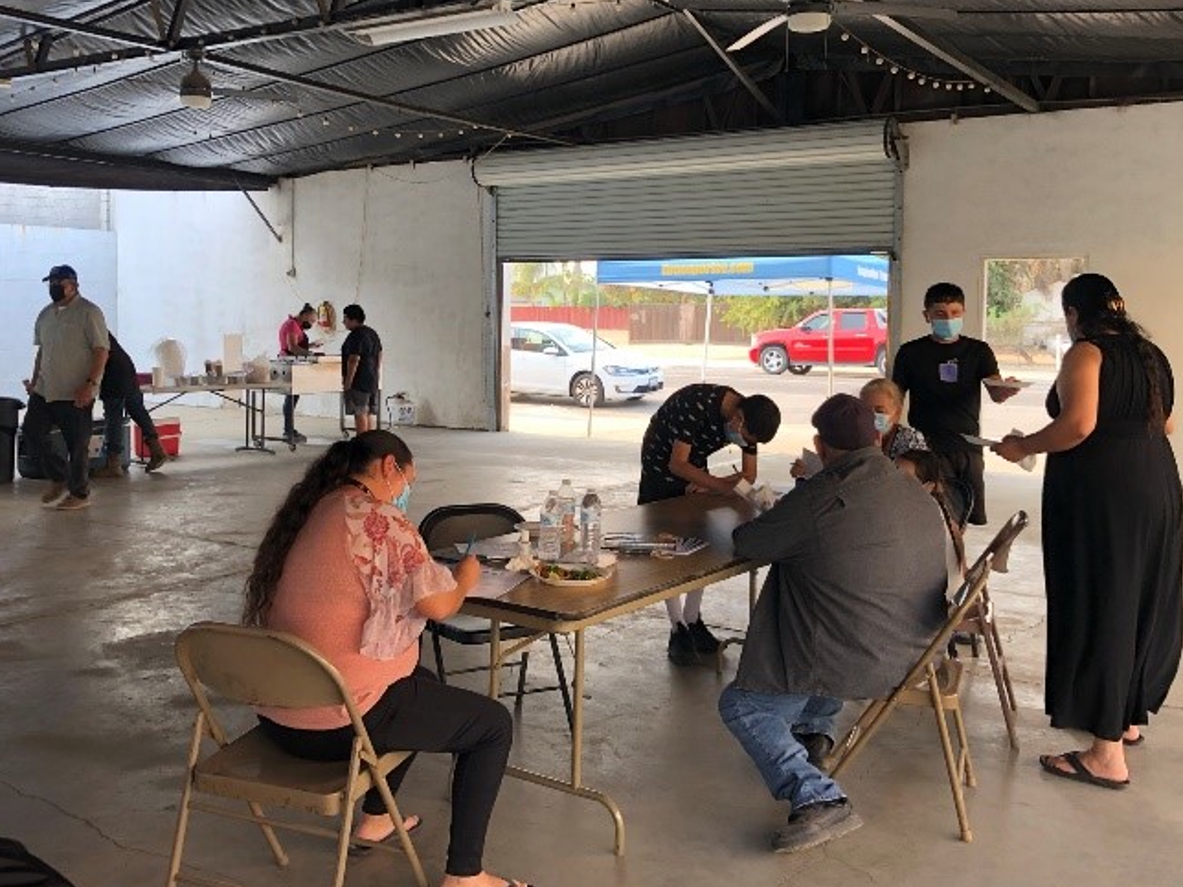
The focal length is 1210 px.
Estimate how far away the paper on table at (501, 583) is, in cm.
320.9
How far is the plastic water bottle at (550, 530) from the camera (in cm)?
351.3
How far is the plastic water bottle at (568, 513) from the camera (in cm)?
355.9
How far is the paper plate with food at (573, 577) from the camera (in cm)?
326.8
